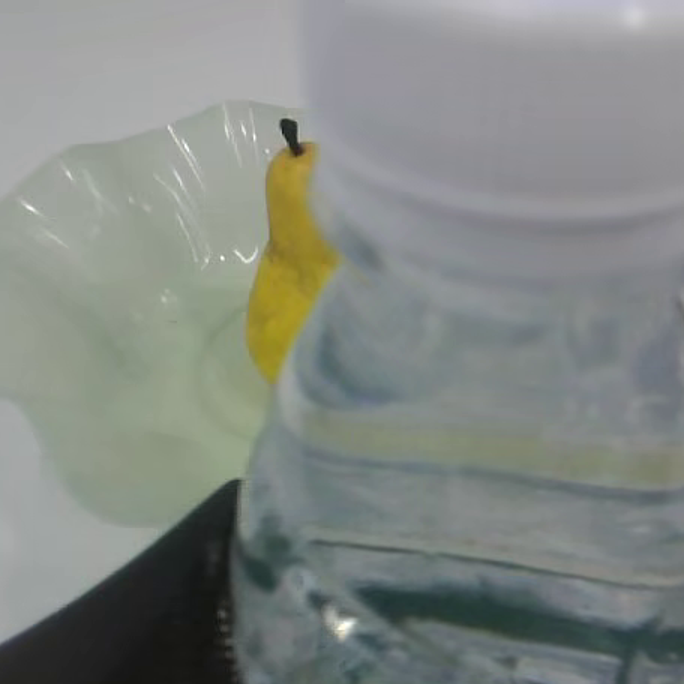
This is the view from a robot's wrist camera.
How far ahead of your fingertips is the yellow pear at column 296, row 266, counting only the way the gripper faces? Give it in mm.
113 mm.
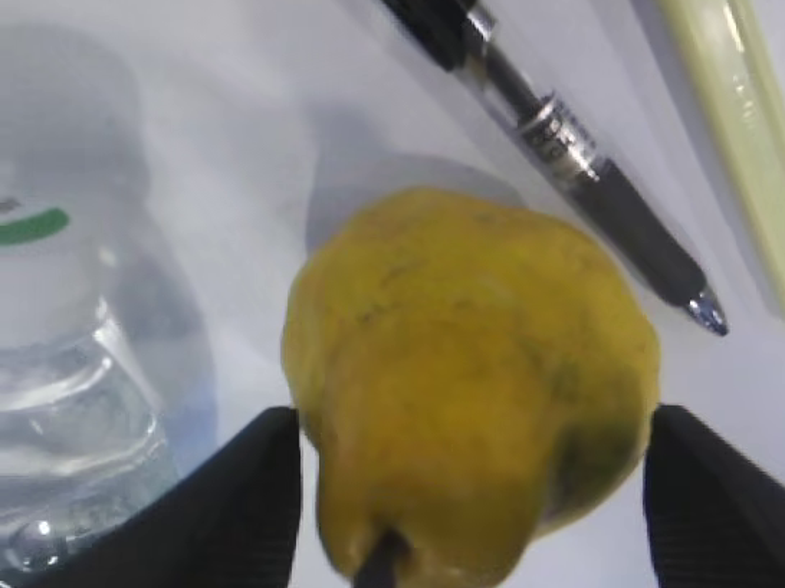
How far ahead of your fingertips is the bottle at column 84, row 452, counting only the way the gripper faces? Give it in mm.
14 mm.
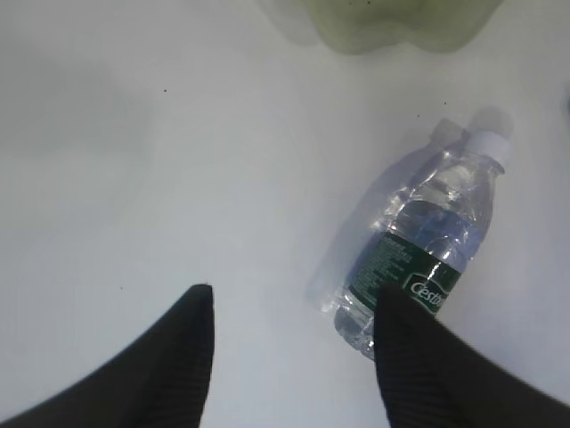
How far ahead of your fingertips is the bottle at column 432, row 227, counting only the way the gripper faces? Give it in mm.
169 mm.
